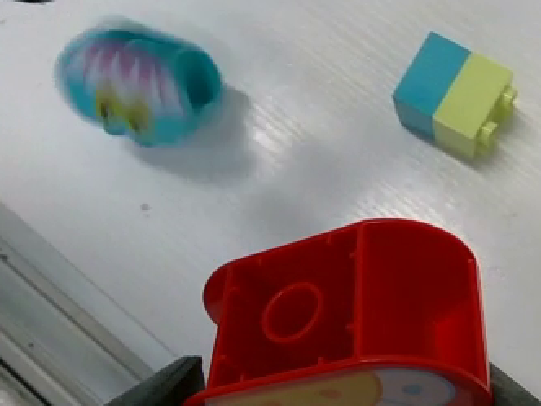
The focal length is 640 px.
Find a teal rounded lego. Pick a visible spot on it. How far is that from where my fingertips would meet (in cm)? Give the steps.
Where the fingertips would meet: at (332, 376), depth ≈ 14.9 cm
Teal rounded lego: at (145, 85), depth ≈ 26.6 cm
Ahead = object depth - fingertip depth = 26.6 - 14.9 = 11.7 cm
Right of the fingertips ≈ -8.3 cm
Down from the fingertips ≈ -10.6 cm
Distance = √(ahead² + right² + down²) = √(11.7² + (-8.3)² + (-10.6)²) = 17.8 cm
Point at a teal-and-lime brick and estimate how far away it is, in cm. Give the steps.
Location: (453, 95)
Edge pixels: (407, 71), (500, 122)
Span in pixels = √((500 - 407)² + (122 - 71)²) = 106 px
Real span ≈ 4.3 cm
Depth = focal length × real span / span in pixels = 640 × 4.3 / 106 = 26.0 cm
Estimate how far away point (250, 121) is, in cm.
30.3
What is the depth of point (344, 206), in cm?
29.2
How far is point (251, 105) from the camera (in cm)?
30.4
